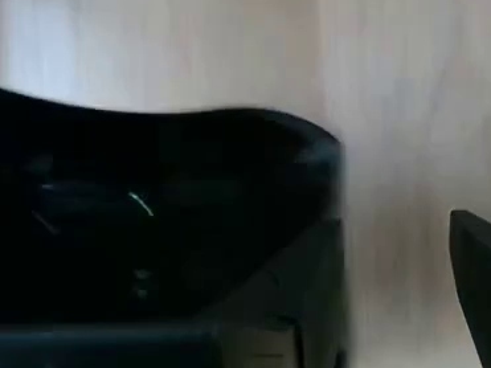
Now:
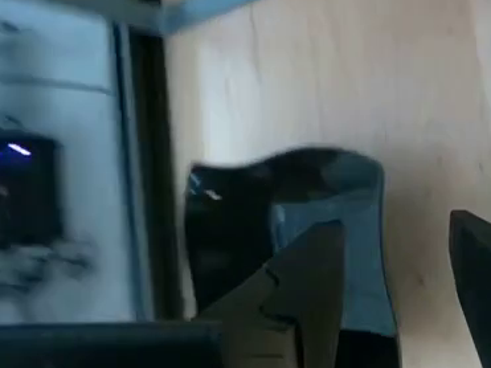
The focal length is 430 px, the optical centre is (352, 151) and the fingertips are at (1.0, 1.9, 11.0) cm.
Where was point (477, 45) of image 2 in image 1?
[319, 23]
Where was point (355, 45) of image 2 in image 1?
[192, 8]
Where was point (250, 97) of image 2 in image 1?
[66, 55]
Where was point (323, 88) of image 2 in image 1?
[152, 53]
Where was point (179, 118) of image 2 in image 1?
out of view
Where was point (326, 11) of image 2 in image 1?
out of view
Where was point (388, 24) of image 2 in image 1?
out of view
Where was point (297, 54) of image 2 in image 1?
[125, 11]
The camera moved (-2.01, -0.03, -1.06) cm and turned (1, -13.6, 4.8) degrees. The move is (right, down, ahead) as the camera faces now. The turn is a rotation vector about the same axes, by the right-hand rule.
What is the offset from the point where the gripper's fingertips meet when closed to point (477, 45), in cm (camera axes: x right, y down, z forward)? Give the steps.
Match in image 1: (319, 23)
Lens distortion: small
Corrected for the turn = (319, 23) rotated by (-1, 13.6, -4.8) degrees = (411, 29)
Parallax in x = 411 - 477 = -66 px
Pixels from centre = 411 - 352 = 59 px
Depth = (focal length * move right - pixels from centre * move ahead) / parallax = (430 * (-2.01) - 59 * (-1.06)) / (-66) = (-864.3 - (-62.54)) / (-66) = -801.76 / (-66) = 12.1 cm
Right of the camera = (x - centre x) * depth / focal length = (477 - 352) * 12.1 / 430 = 3.5 cm
Down from the camera = (y - centre y) * depth / focal length = (45 - 151) * 12.1 / 430 = -3.0 cm
Offset = (right, down, depth) - fingertips = (3.5, -3.0, 12.1) - (1.0, 1.9, 11.0) = (2.5, -4.9, 1.1) cm
If I closed now, would that point be between the fingertips? no
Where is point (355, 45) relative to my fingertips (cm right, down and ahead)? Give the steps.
Match in image 1: (192, 8)
Lens distortion: small
Corrected for the turn = (192, 8) rotated by (-1, 13.6, -4.8) degrees = (291, 33)
Parallax in x = 291 - 355 = -64 px
Pixels from centre = 291 - 352 = -61 px
Depth = (focal length * move right - pixels from centre * move ahead) / parallax = (430 * (-2.01) - (-61) * (-1.06)) / (-64) = (-864.3 - 64.66) / (-64) = -928.96 / (-64) = 14.5 cm
Right of the camera = (x - centre x) * depth / focal length = (355 - 352) * 14.5 / 430 = 0.1 cm
Down from the camera = (y - centre y) * depth / focal length = (45 - 151) * 14.5 / 430 = -3.6 cm
Offset = (right, down, depth) - fingertips = (0.1, -3.6, 14.5) - (1.0, 1.9, 11.0) = (-0.9, -5.5, 3.5) cm
If I closed now, would that point be between the fingertips? no
